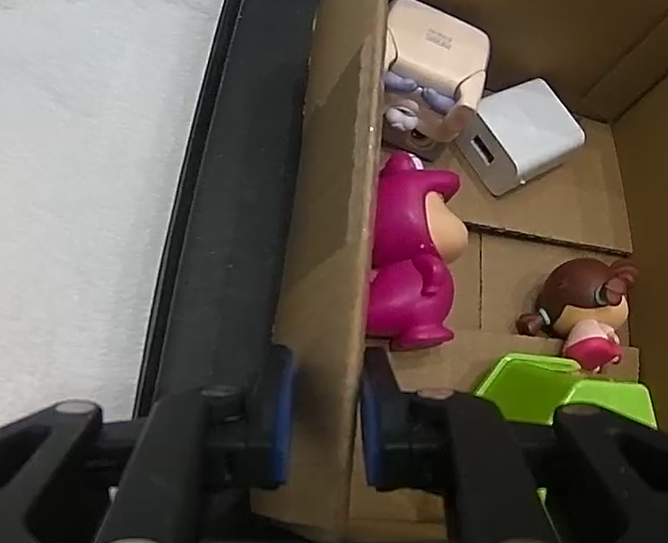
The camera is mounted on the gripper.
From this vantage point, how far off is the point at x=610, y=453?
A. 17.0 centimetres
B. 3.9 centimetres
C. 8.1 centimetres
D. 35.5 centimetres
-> C. 8.1 centimetres
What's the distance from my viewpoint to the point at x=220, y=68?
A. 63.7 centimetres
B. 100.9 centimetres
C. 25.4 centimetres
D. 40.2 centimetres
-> C. 25.4 centimetres
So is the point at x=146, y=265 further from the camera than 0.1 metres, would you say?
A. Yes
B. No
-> A. Yes
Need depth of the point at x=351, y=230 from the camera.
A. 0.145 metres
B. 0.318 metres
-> A. 0.145 metres
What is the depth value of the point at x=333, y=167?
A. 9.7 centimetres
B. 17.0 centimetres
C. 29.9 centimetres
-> B. 17.0 centimetres
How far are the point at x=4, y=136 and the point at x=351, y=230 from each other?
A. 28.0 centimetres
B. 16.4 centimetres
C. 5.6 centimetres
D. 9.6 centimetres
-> B. 16.4 centimetres
